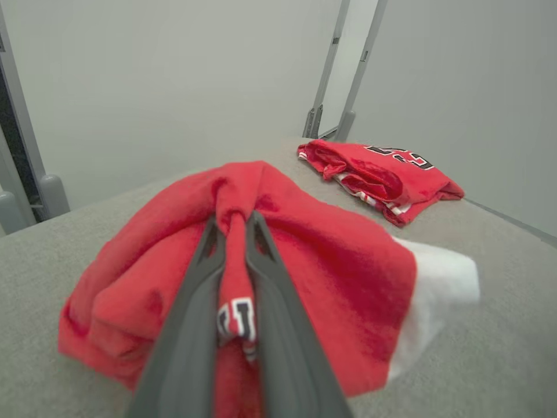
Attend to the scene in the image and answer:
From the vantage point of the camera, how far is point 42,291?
19.6cm

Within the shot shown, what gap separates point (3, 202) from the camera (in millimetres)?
449

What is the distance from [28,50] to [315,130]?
96.4 cm

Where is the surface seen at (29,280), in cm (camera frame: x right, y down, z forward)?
(-20.4, 5.8, 20.2)

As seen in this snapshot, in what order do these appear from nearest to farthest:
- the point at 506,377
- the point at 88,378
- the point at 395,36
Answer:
the point at 88,378, the point at 506,377, the point at 395,36

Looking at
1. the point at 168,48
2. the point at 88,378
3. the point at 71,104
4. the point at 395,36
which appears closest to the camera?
the point at 88,378

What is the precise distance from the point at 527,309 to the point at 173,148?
724 mm

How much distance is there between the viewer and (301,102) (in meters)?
1.056

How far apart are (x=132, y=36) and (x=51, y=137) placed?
9.93 inches

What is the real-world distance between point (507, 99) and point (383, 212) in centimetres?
72.4

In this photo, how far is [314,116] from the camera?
1143 mm

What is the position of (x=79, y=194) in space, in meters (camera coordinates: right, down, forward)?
(-0.443, -0.035, 0.577)

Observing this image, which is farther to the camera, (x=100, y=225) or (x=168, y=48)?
(x=168, y=48)

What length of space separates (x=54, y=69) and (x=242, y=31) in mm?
452

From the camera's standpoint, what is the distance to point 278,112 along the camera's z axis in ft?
3.226

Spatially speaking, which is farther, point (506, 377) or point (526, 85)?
point (526, 85)

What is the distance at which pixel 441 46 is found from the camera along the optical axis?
915 millimetres

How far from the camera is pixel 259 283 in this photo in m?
0.075

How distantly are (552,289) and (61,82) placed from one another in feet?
2.611

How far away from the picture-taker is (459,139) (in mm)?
953

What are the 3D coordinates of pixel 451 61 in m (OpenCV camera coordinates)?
(0.524, -0.448, 0.914)

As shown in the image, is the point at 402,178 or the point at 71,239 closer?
the point at 71,239

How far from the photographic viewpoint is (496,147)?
879mm
